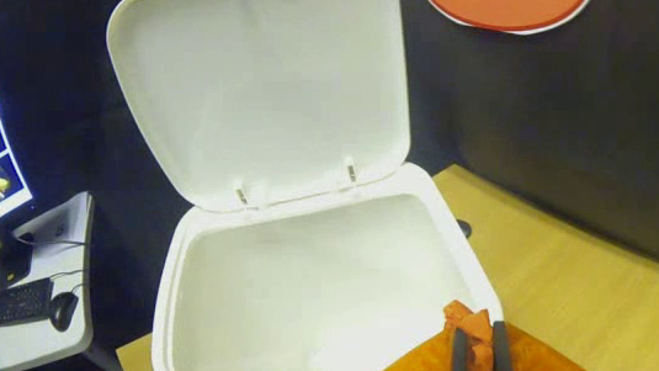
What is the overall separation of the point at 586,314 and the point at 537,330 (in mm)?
70

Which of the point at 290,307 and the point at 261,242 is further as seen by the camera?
the point at 290,307

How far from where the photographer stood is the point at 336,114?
282 millimetres

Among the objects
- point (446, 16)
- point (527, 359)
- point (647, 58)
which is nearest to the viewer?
point (527, 359)

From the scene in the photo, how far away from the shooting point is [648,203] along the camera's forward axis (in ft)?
1.17

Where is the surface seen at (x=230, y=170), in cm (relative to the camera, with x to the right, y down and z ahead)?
(-7.8, -1.1, 30.3)

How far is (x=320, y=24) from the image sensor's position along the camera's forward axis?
0.24m

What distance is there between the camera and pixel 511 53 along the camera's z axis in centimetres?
42.6

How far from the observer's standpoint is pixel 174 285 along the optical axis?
10.16 inches

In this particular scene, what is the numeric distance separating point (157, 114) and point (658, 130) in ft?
1.51

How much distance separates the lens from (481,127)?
1.806 ft

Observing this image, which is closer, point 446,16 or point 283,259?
point 283,259

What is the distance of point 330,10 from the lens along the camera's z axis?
231mm

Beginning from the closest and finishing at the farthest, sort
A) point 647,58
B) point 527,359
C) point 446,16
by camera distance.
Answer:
point 527,359, point 647,58, point 446,16

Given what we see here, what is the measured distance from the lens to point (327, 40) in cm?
24.5

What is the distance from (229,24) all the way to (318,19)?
5.9cm

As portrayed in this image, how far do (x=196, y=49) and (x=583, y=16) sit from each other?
0.37m

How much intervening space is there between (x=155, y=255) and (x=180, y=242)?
914mm

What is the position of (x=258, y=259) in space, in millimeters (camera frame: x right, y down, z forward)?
(-67, 73, 346)

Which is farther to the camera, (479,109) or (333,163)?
(479,109)

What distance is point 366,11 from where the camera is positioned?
23.3 cm

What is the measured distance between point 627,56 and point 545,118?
0.508 ft

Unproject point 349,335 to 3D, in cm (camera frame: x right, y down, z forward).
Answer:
(1.0, 20.2, 44.6)
